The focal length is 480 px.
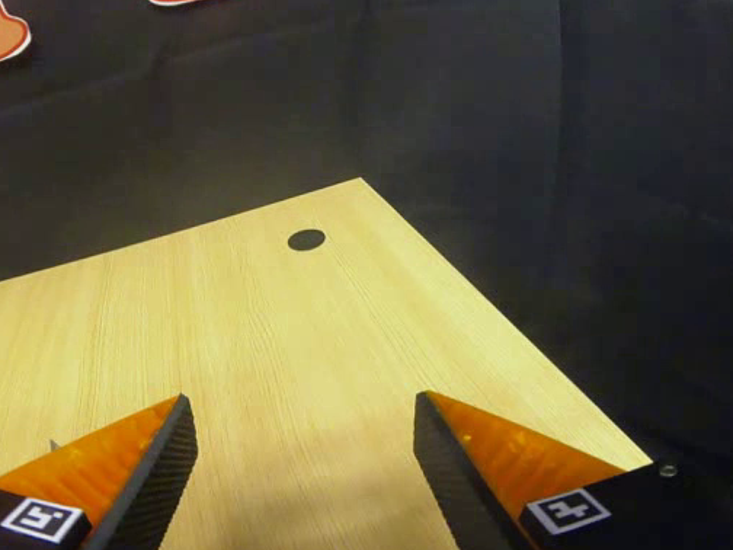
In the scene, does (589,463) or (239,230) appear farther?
(239,230)

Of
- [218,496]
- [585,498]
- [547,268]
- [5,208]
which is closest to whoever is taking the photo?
[585,498]

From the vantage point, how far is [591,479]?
98 mm

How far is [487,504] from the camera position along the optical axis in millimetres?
95

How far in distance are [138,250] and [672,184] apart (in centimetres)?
80.8

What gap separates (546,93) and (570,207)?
0.681ft

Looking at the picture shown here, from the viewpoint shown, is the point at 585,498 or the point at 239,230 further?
the point at 239,230

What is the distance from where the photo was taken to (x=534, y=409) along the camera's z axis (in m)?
0.385

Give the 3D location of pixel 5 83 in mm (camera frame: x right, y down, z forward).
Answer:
(-459, -262, 415)

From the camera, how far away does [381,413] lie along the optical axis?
406 mm

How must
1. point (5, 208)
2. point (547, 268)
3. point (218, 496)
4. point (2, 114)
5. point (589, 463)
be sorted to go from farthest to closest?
point (547, 268) > point (5, 208) > point (2, 114) > point (218, 496) > point (589, 463)

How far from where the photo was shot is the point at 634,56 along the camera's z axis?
1.592ft

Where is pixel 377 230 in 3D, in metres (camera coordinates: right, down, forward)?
(0.016, -0.069, 0.643)

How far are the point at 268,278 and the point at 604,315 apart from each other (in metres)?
0.592

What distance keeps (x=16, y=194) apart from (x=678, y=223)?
38.43 inches

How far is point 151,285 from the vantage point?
1.934 feet

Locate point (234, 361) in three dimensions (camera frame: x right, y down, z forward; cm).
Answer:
(-13.5, 10.7, 47.4)

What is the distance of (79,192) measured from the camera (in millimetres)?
577

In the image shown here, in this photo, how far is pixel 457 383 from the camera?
425 mm

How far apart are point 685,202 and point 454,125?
402mm

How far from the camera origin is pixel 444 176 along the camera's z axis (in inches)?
31.48

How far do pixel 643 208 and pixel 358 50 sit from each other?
506mm

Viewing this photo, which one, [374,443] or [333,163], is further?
[333,163]
